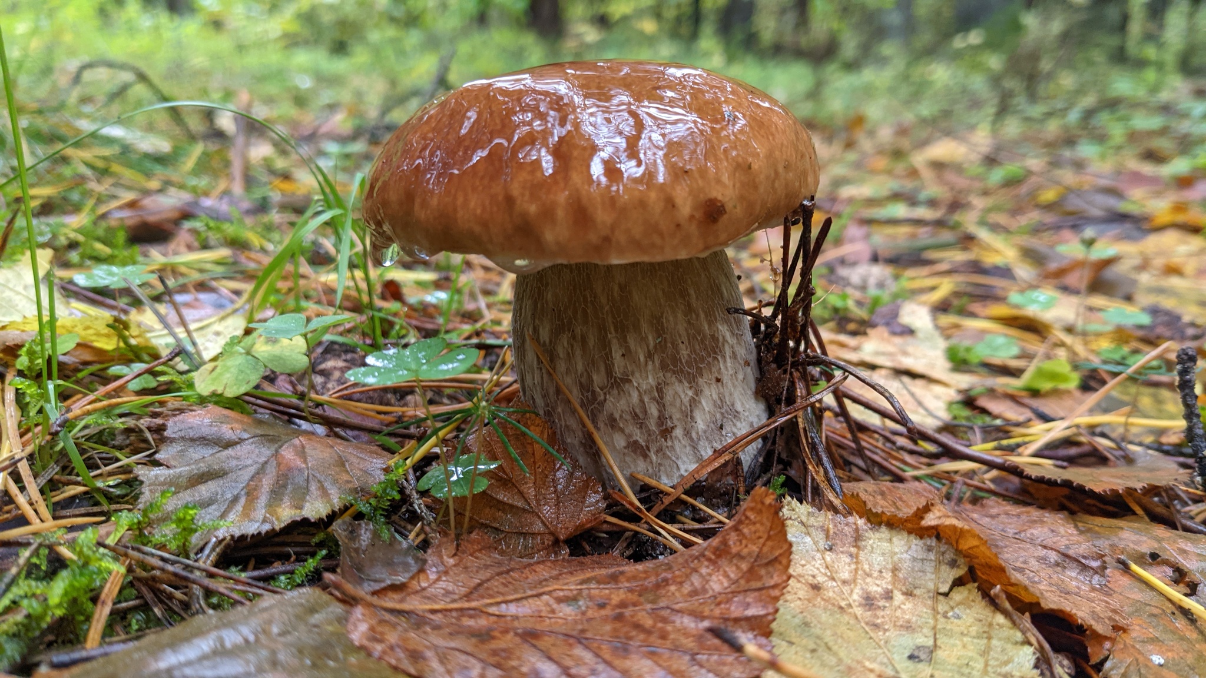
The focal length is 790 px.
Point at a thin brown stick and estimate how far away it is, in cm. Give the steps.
Location: (743, 443)
Endpoints: (649, 511), (844, 375)
Apparent span = √((844 − 649)² + (511 − 375)²) = 238 px
Actual span ≈ 5.0 cm
Distance = focal length × actual span ÷ apparent span = 790 × 5.0 ÷ 238 = 16.6 cm
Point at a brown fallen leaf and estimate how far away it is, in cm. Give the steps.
Location: (255, 472)
Endpoints: (136, 469), (383, 474)
Apparent span = √((383 − 136)² + (474 − 469)²) = 247 px
Actual span ≈ 4.6 cm
Distance = focal length × actual span ÷ apparent span = 790 × 4.6 ÷ 247 = 14.7 cm
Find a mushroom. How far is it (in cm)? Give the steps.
Location: (607, 239)
Endpoints: (491, 80), (748, 452)
Apparent span = √((748 − 491)² + (452 − 80)²) = 452 px
Actual span ≈ 7.9 cm
Distance = focal length × actual span ÷ apparent span = 790 × 7.9 ÷ 452 = 13.8 cm
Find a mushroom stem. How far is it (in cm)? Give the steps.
Location: (639, 359)
Endpoints: (514, 306), (765, 415)
Apparent span = √((765 − 514)² + (415 − 306)²) = 274 px
Actual span ≈ 5.7 cm
Distance = focal length × actual span ÷ apparent span = 790 × 5.7 ÷ 274 = 16.4 cm
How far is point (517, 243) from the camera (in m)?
0.129
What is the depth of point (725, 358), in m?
0.170
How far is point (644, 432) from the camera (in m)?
0.164
